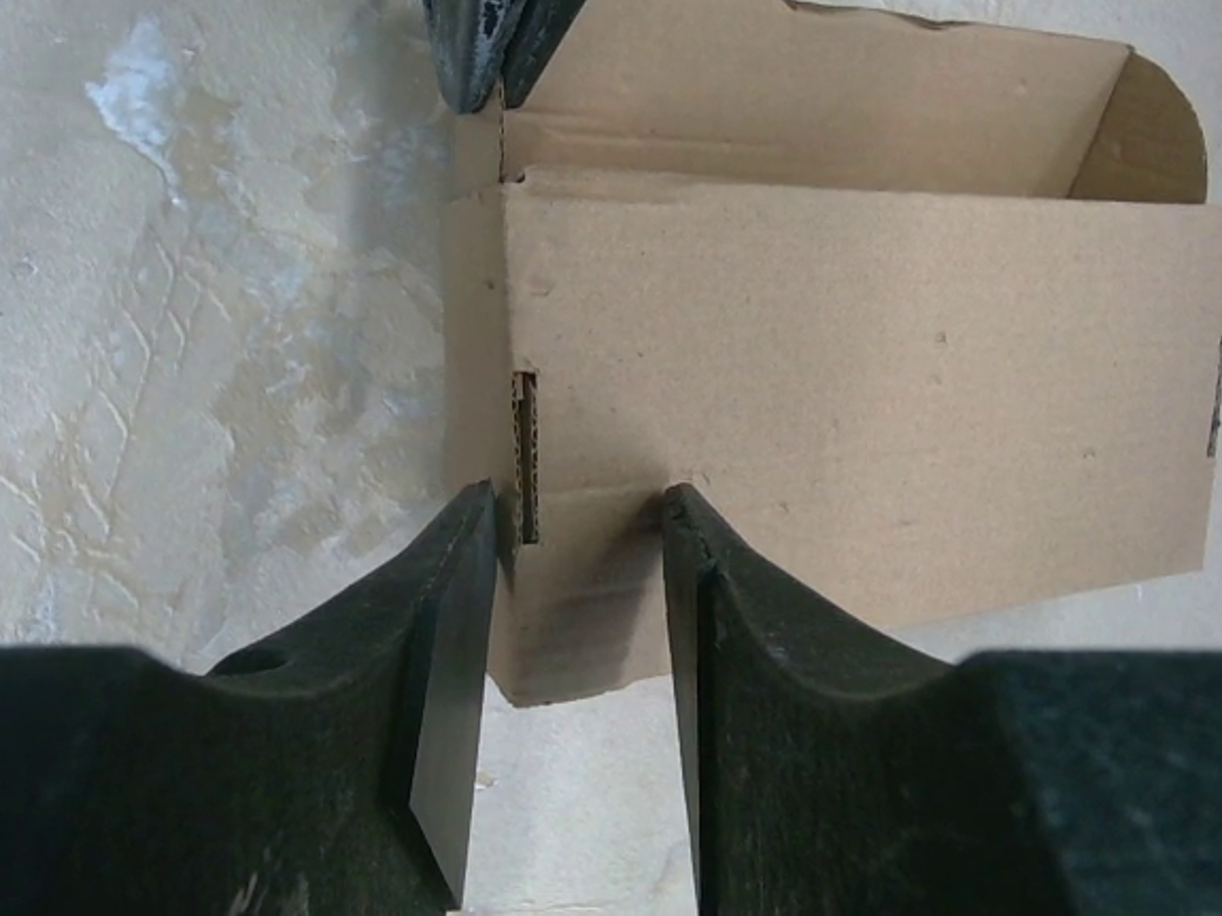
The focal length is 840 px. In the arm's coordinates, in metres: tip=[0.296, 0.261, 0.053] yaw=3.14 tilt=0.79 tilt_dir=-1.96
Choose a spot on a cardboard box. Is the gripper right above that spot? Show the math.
Cardboard box: at (876, 277)
Spot straight below the gripper: (579, 506)
Gap right in the image: about 0.059 m
Gap up in the image: about 0.040 m
Image right, in the arm's axes = (cos(yaw), sin(yaw)) = (cos(3.14), sin(3.14)) = (-1.000, 0.002)
Image up, in the arm's axes = (-sin(yaw), cos(yaw)) = (-0.002, -1.000)
Move = gap right * image right + gap up * image up = 0.059 * (-1.000, 0.002) + 0.040 * (-0.002, -1.000) = (-0.059, -0.040) m
New position = tip + move = (0.296, 0.261) + (-0.059, -0.040) = (0.237, 0.221) m
Distance to move = sqrt((-0.059)^2 + (-0.040)^2) = 0.071 m
Lined up (within 0.02 m)? 0.071 >= 0.02, so no
